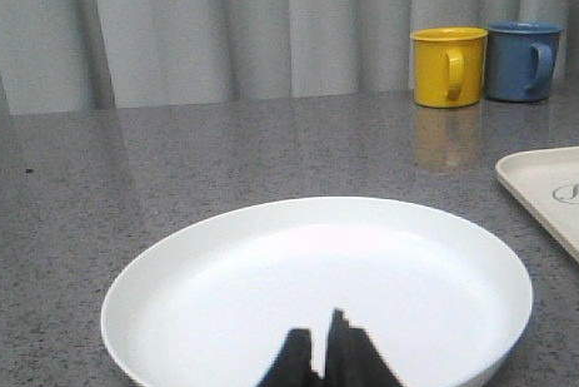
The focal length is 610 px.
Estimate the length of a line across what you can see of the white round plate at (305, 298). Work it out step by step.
True size: about 17.3 cm
Opposite edges: (100, 326), (533, 295)
Apparent size = sqrt((533 - 100)^2 + (326 - 295)^2) = 434 px
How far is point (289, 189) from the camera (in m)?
0.44
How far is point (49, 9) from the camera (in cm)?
64.5
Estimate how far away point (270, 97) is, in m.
0.71
